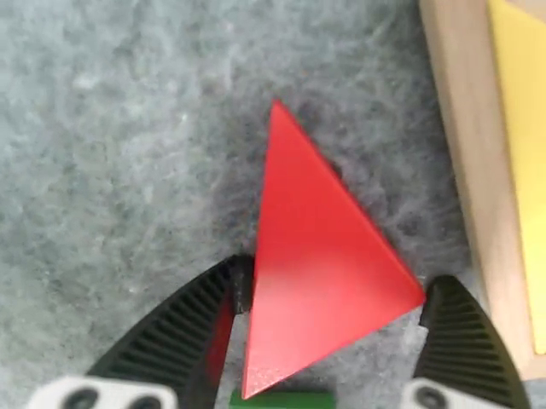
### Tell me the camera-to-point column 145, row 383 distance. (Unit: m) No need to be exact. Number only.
0.08

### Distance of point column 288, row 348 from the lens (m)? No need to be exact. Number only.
0.12

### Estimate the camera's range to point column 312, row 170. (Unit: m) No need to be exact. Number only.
0.10

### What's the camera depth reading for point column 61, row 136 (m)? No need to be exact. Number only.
0.11

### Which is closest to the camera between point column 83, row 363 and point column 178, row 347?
point column 178, row 347

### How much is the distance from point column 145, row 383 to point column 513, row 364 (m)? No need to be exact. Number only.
0.08

